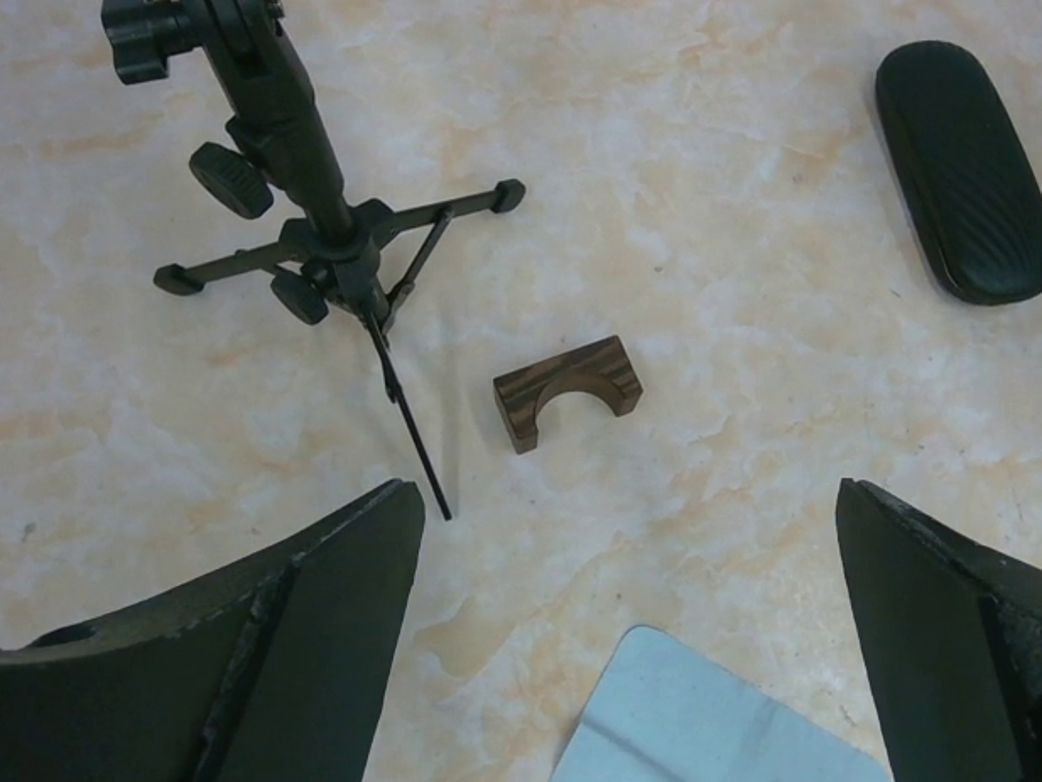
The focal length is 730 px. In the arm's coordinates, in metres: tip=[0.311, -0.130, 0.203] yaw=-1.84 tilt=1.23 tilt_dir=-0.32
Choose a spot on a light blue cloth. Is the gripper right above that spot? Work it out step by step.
Light blue cloth: pixel (686, 742)
Where the gripper would land: (571, 596)
Gap right in the picture ≈ 0.051 m
Gap up in the picture ≈ -0.060 m
Picture right, in the arm's axes = (cos(yaw), sin(yaw)) = (cos(-1.84), sin(-1.84)) = (-0.266, -0.964)
Picture up, in the arm's axes = (-sin(yaw), cos(yaw)) = (0.964, -0.266)
Move = gap right × picture right + gap up × picture up = 0.051 × (-0.266, -0.964) + (-0.060) × (0.964, -0.266) = (-0.071, -0.033) m
Goal = tip + move = (0.311, -0.130) + (-0.071, -0.033) = (0.240, -0.163) m
Length of the move = √((-0.071)² + (-0.033)²) = 0.078 m
Lined up (within 0.02 m)? 0.078 ≥ 0.02, so no
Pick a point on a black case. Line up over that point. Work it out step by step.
Black case: pixel (955, 147)
Where the gripper would land: (571, 596)
Gap right in the picture ≈ 0.196 m
Gap up in the picture ≈ 0.230 m
Picture right, in the arm's axes = (cos(yaw), sin(yaw)) = (cos(-1.84), sin(-1.84)) = (-0.266, -0.964)
Picture up, in the arm's axes = (-sin(yaw), cos(yaw)) = (0.964, -0.266)
Move = gap right × picture right + gap up × picture up = 0.196 × (-0.266, -0.964) + 0.230 × (0.964, -0.266) = (0.170, -0.250) m
Goal = tip + move = (0.311, -0.130) + (0.170, -0.250) = (0.481, -0.380) m
Length of the move = √(0.170² + (-0.250)²) = 0.302 m
Lined up already (within 0.02 m)? 0.302 ≥ 0.02, so no
